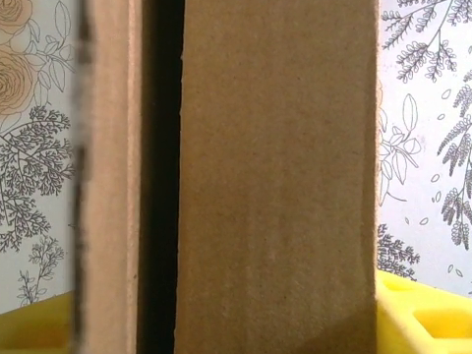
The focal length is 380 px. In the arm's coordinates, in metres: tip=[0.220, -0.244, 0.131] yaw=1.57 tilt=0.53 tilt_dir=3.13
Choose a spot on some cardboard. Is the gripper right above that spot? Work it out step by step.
Cardboard: at (277, 261)
Going straight down, the gripper lands at: (247, 289)
Gap right in the picture ≈ 0.005 m
Gap up in the picture ≈ 0.013 m
Picture right, in the arm's axes = (cos(yaw), sin(yaw)) = (cos(1.57), sin(1.57)) = (0.001, 1.000)
Picture up, in the arm's axes = (-sin(yaw), cos(yaw)) = (-1.000, 0.001)
Move = gap right × picture right + gap up × picture up = 0.005 × (0.001, 1.000) + 0.013 × (-1.000, 0.001) = (-0.013, 0.005) m
Target = tip + move = (0.220, -0.244) + (-0.013, 0.005) = (0.207, -0.239) m
Distance to move = √((-0.013)² + 0.005²) = 0.014 m
Lined up (within 0.02 m)? 0.014 < 0.02, so yes
